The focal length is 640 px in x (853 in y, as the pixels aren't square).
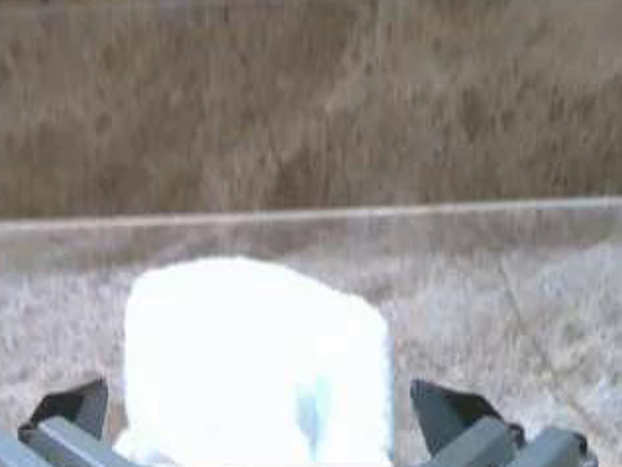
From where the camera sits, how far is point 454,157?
0.48 m

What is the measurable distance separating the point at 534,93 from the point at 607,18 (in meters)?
0.06

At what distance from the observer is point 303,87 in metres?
0.45

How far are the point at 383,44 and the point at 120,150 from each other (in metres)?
0.20

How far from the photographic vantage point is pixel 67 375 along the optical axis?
1.148ft

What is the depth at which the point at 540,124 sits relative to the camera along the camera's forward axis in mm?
479

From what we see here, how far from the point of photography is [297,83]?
0.44 m

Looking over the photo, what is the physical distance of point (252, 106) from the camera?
1.463ft

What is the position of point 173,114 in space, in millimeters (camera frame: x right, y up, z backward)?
(-99, 64, -441)

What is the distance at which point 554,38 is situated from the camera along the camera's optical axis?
45.6 cm

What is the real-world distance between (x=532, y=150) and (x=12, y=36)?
0.38m

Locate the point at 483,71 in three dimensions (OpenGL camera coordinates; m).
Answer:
(0.119, 0.086, -0.458)

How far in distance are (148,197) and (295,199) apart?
110 millimetres

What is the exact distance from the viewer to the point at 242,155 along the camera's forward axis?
18.06 inches

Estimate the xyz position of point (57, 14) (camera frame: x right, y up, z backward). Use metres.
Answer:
(-0.172, 0.111, -0.405)

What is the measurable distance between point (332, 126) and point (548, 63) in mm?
153

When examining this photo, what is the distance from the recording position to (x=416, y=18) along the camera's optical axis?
17.25 inches

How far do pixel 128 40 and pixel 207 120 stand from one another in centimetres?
6.9
